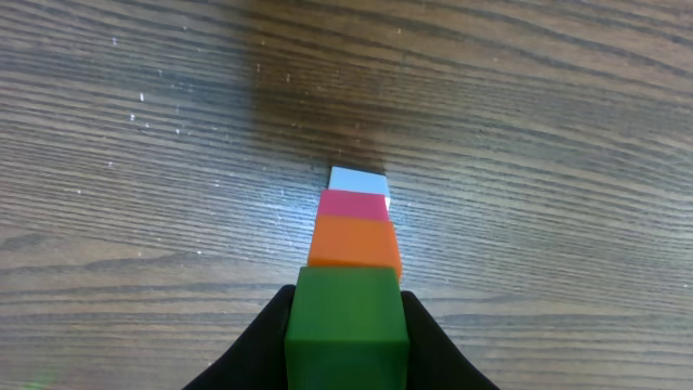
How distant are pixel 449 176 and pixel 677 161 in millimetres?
103

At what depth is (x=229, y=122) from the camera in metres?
0.157

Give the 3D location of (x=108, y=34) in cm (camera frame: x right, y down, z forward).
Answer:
(-9.6, -6.7, 14.3)

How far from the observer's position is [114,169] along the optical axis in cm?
16.7

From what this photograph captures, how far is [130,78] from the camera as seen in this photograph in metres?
0.150

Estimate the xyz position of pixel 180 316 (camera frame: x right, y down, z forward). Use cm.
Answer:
(-9.5, 6.8, 20.4)

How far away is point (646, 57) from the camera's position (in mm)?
143

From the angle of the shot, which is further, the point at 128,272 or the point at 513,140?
the point at 128,272

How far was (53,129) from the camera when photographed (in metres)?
0.160

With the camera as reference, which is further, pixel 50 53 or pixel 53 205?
pixel 53 205

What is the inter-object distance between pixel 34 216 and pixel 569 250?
0.897 ft

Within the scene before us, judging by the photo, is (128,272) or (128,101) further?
(128,272)

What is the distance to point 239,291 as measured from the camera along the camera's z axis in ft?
0.643

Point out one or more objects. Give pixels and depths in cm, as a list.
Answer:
- green cube [347,309]: 8.1 cm
- pale cube [360,180]: 15.8 cm
- pink cube [354,204]: 13.0 cm
- table [129,129]: 15.9 cm
- orange cube [354,241]: 10.7 cm

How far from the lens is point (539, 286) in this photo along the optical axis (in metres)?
0.191

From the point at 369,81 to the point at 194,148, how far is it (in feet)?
0.279

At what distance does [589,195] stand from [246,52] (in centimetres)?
17.0

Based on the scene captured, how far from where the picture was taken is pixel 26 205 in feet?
0.577
